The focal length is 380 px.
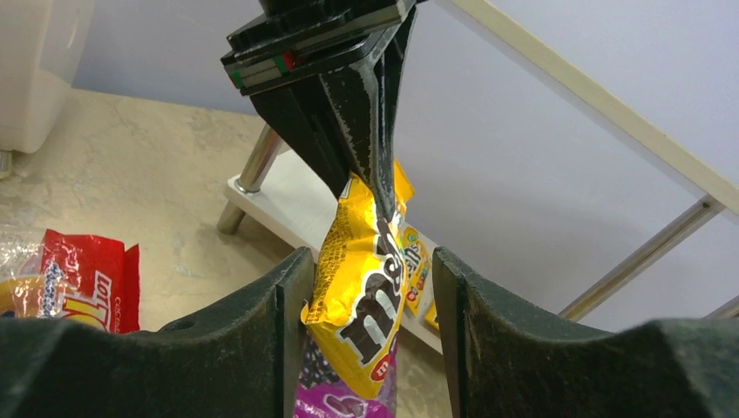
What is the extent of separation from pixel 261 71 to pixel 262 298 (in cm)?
9.9

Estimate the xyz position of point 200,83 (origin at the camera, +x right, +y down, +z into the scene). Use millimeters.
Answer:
(-301, -226, 643)

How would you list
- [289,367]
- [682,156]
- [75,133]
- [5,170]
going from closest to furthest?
[289,367] → [682,156] → [5,170] → [75,133]

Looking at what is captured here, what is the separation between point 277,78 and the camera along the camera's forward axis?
0.495ft

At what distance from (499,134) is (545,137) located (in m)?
0.078

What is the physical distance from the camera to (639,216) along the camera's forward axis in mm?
572

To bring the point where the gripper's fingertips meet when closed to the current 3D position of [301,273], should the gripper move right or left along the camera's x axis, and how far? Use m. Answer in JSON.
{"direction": "left", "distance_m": 0.023}

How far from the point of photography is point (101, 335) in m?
0.039

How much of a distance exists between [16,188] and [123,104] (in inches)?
8.82

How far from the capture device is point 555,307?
0.646 metres

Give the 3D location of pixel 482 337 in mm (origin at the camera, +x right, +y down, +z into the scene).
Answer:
(22, 26, 80)

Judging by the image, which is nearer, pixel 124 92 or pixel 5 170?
pixel 5 170

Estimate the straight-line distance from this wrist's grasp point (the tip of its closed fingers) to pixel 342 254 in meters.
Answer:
0.012

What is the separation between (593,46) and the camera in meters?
0.594

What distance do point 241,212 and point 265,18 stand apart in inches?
12.77

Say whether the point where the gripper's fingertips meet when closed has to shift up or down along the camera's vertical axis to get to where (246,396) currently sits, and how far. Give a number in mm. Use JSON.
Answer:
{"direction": "down", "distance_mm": 20}

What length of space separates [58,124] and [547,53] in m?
0.518

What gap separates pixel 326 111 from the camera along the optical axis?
0.535 feet

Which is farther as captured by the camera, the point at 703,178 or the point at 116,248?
the point at 703,178

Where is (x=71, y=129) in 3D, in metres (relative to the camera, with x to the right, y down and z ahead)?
(-0.355, -0.100, 0.435)

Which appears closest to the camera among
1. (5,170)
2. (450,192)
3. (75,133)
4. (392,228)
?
(392,228)

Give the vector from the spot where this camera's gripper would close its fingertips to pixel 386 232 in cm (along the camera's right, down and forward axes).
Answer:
(0.6, -0.7, 2.2)

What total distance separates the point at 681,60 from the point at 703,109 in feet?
0.256

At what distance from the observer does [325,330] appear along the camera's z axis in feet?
0.417

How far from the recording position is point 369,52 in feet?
0.462

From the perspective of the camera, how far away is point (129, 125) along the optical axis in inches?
19.57
